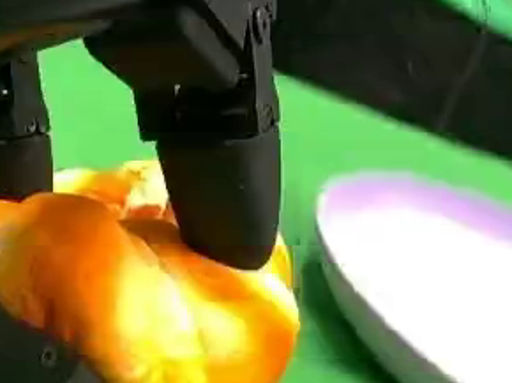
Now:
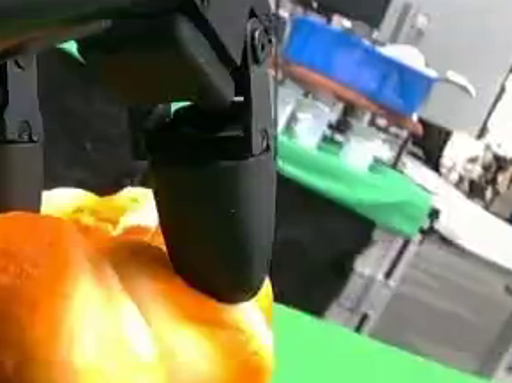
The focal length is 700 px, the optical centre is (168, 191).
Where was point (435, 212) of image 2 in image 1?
out of view
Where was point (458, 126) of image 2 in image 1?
out of view
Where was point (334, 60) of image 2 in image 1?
out of view
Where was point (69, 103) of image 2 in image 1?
[395, 24]
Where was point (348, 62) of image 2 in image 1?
out of view
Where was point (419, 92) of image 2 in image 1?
out of view
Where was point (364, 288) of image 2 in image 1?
out of view
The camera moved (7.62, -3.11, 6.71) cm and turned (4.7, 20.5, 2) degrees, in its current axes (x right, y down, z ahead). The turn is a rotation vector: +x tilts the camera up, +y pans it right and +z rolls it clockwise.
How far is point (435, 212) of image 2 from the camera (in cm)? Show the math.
Match in image 1: out of view, so can't triangulate
Depth ≈ 101.8 cm
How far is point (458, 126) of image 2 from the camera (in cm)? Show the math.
Match in image 1: out of view, so can't triangulate
Depth ≈ 121.6 cm
